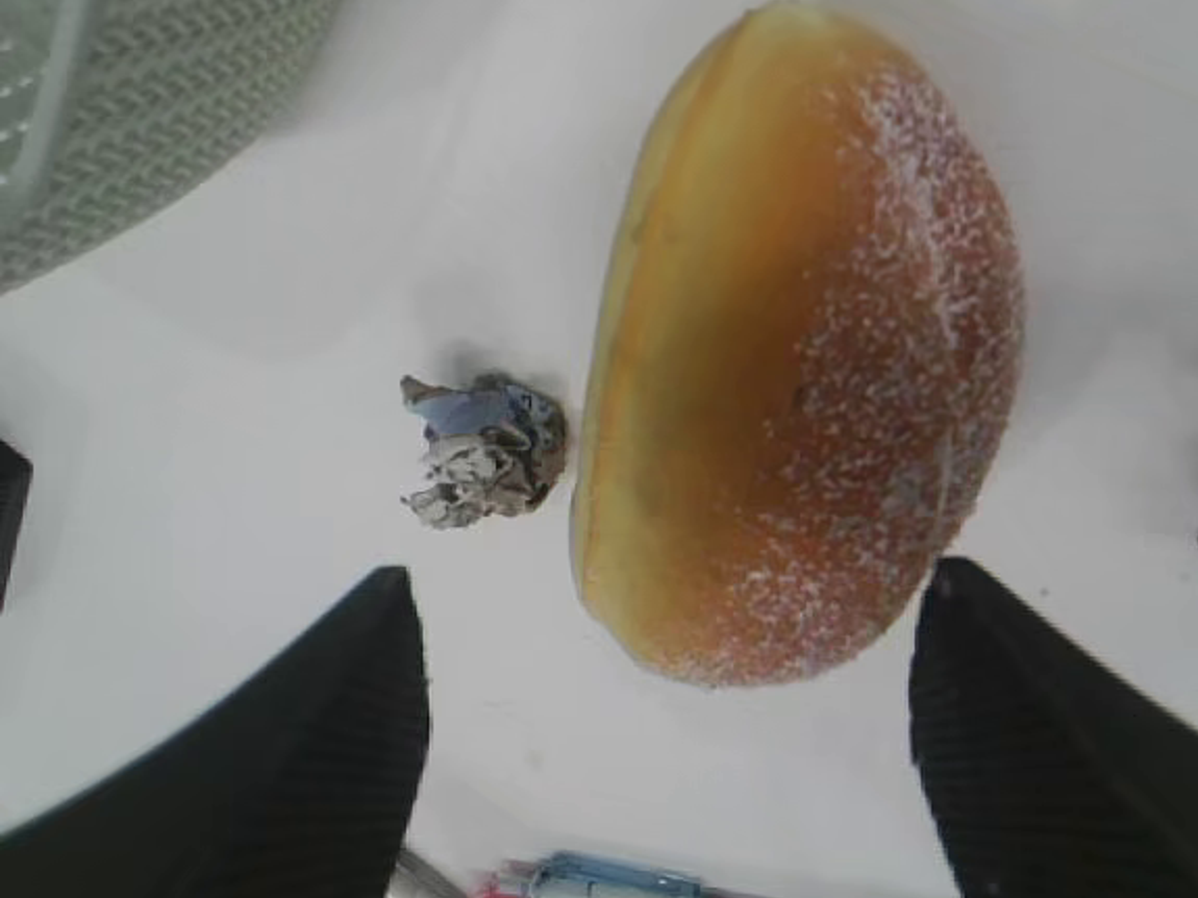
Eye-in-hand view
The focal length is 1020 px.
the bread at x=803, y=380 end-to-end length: 9.8 cm.
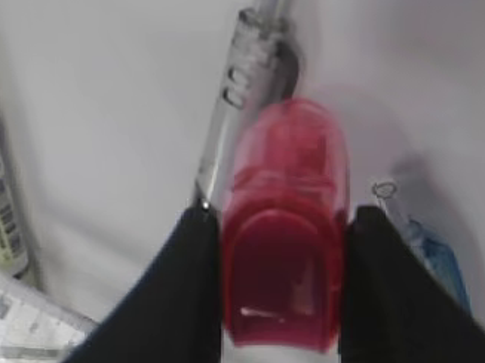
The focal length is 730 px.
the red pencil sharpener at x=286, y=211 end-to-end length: 4.1 cm.
